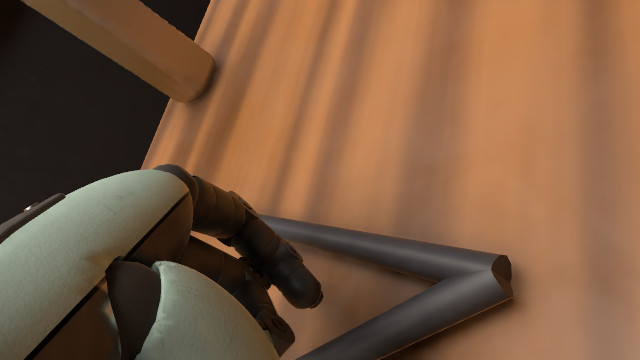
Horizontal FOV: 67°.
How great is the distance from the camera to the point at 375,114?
20.4 centimetres

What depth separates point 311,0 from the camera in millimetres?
297

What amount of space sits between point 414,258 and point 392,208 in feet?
0.110

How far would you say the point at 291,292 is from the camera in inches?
5.93

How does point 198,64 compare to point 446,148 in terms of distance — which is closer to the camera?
point 446,148

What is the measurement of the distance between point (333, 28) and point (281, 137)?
6.8 cm

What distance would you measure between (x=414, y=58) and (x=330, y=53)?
0.201 ft

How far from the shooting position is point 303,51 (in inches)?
10.76

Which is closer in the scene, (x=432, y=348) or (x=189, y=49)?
(x=432, y=348)

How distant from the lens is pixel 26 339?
56mm

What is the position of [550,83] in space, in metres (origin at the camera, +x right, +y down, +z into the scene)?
(0.072, -0.030, 0.152)

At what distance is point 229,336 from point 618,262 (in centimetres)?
9.4

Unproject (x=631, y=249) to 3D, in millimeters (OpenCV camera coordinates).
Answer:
(74, 17, 115)

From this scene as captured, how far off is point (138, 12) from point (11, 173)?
5.121 feet

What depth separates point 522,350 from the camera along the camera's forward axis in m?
0.122

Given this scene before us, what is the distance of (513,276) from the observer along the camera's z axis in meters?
0.132

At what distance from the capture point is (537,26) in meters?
0.166

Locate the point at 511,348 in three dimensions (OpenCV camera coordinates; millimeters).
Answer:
(49, 43, 124)

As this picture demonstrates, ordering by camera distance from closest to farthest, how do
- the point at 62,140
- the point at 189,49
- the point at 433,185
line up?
the point at 433,185, the point at 189,49, the point at 62,140

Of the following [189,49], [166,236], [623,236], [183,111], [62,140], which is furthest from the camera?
[62,140]

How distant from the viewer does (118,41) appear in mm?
303

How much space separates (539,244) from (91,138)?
190.1 centimetres

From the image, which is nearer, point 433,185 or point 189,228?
point 189,228
